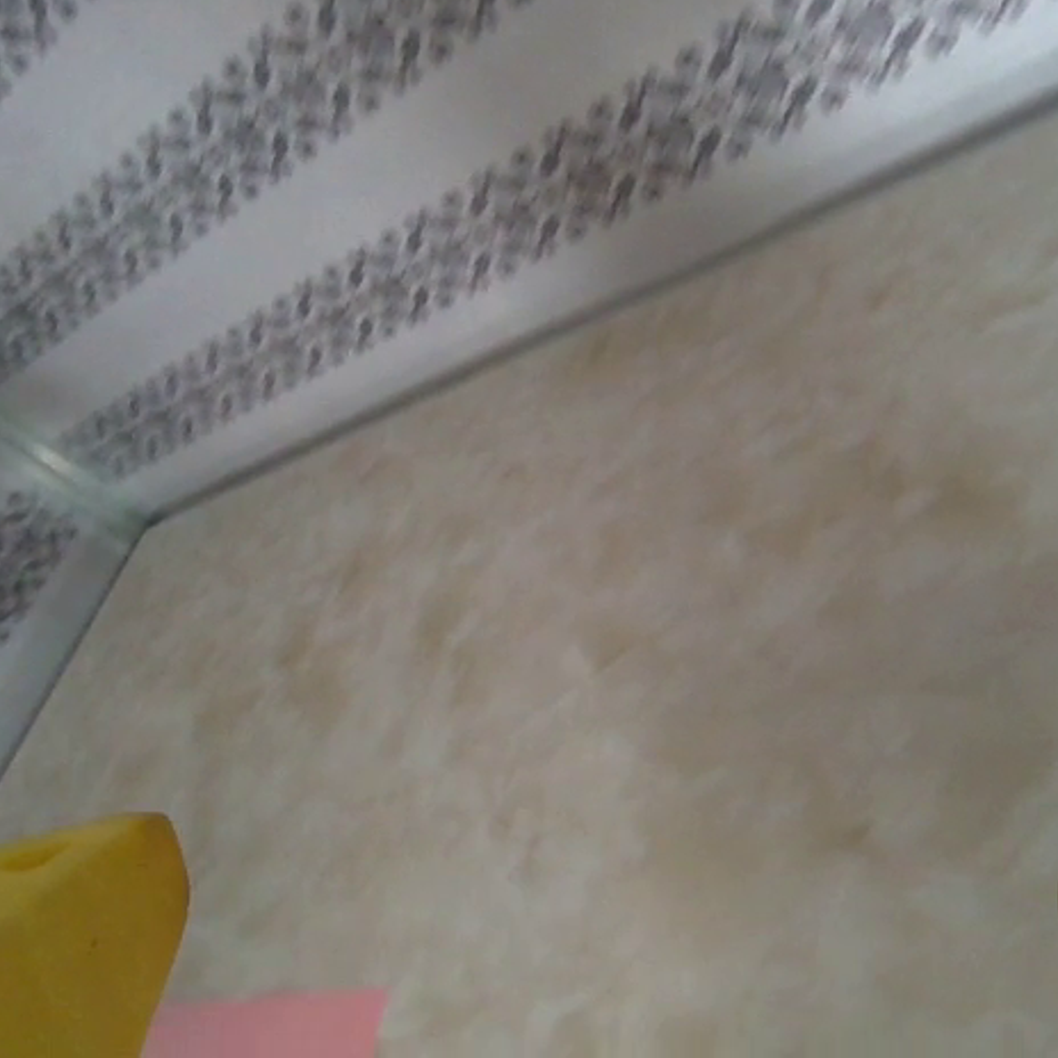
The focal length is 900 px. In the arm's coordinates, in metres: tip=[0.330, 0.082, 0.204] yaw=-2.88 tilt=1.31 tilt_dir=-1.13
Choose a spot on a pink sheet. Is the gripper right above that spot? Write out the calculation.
Pink sheet: pixel (283, 1024)
Going straight down, the gripper lands: below the image
Gap right in the image ≈ -0.302 m
Gap up in the image ≈ 0.082 m
Image right, in the arm's axes = (cos(yaw), sin(yaw)) = (cos(-2.88), sin(-2.88)) = (-0.966, -0.259)
Image up, in the arm's axes = (-sin(yaw), cos(yaw)) = (0.259, -0.966)
Move = gap right × image right + gap up × image up = -0.302 × (-0.966, -0.259) + 0.082 × (0.259, -0.966) = (0.313, -0.001) m
Target = tip + move = (0.330, 0.082) + (0.313, -0.001) = (0.643, 0.081) m
Distance to move = √(0.313² + (-0.001)²) = 0.313 m
Lined up (within 0.02 m)? 0.313 ≥ 0.02, so no
